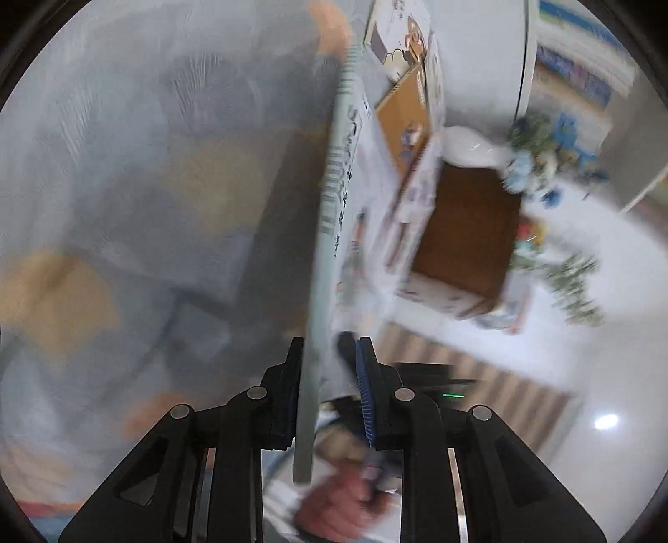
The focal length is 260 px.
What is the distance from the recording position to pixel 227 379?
5.88 inches

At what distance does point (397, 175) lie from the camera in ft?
0.843

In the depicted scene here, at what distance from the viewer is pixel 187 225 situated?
0.309ft

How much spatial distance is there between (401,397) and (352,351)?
0.321ft

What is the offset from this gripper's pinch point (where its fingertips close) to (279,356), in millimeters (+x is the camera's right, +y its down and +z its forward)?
(-42, 29, 68)

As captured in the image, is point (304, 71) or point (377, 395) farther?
point (304, 71)

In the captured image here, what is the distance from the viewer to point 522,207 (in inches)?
18.72

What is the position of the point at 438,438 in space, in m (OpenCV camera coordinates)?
(0.028, 0.043, 0.054)

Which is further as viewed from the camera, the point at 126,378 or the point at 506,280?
the point at 506,280

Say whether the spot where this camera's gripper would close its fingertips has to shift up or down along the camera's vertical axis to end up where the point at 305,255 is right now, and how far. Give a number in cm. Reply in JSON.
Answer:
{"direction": "up", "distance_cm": 5.1}

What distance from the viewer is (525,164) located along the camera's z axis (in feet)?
1.194

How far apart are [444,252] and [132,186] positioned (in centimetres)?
59.1

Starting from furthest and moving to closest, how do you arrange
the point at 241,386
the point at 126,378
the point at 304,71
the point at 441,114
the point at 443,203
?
the point at 443,203 → the point at 441,114 → the point at 241,386 → the point at 304,71 → the point at 126,378

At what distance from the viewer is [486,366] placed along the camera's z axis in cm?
143.8

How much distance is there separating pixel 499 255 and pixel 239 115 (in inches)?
22.89

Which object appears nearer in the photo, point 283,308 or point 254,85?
point 254,85

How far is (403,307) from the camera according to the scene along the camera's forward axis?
1.725m

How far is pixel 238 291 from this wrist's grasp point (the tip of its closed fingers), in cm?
5.8

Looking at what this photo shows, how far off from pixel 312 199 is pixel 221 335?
0.104 metres

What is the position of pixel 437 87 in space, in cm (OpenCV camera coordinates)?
(18.6, -33.6, 33.1)

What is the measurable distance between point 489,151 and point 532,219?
1.433 feet

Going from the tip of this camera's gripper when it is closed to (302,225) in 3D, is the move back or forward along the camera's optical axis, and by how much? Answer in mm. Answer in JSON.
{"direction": "forward", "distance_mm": 36}

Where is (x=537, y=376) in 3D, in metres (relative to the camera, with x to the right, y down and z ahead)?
(1.429, 0.690, 1.256)

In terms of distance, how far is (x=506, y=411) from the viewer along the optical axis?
4.242 ft

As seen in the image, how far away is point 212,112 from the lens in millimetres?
81

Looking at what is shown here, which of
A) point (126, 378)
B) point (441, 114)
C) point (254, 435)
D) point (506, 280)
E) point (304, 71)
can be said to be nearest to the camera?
point (254, 435)

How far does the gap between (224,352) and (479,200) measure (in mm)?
618
